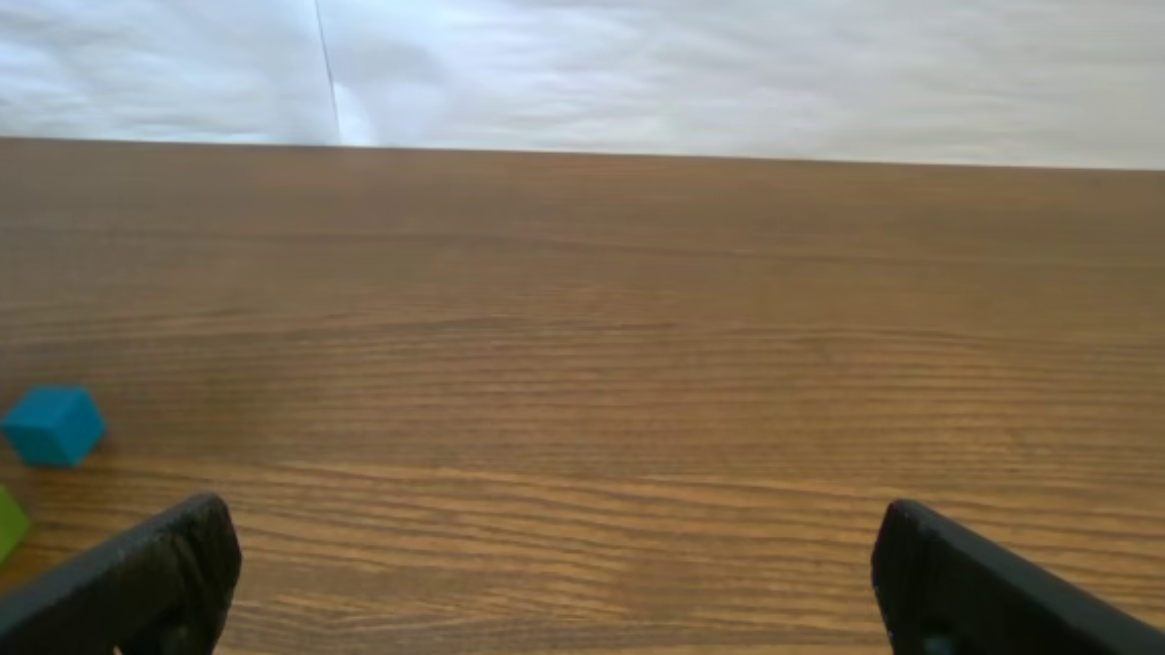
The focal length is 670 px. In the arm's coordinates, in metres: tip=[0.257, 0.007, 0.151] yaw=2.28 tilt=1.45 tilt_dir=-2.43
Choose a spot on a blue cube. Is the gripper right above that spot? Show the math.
Blue cube: pixel (53, 424)
Where the gripper would land: below the picture
Error right in the picture ≈ -0.232 m
Error up in the picture ≈ 0.154 m
Picture right, in the arm's axes = (cos(yaw), sin(yaw)) = (cos(2.28), sin(2.28)) = (-0.651, 0.759)
Picture up, in the arm's axes = (-sin(yaw), cos(yaw)) = (-0.759, -0.651)
Move = error right × picture right + error up × picture up = -0.232 × (-0.651, 0.759) + 0.154 × (-0.759, -0.651) = (0.034, -0.276) m
New position = tip + move = (0.257, 0.007) + (0.034, -0.276) = (0.291, -0.269) m
Length of the move = √(0.034² + (-0.276)²) = 0.278 m
Lined up (within 0.02 m)? 0.278 ≥ 0.02, so no
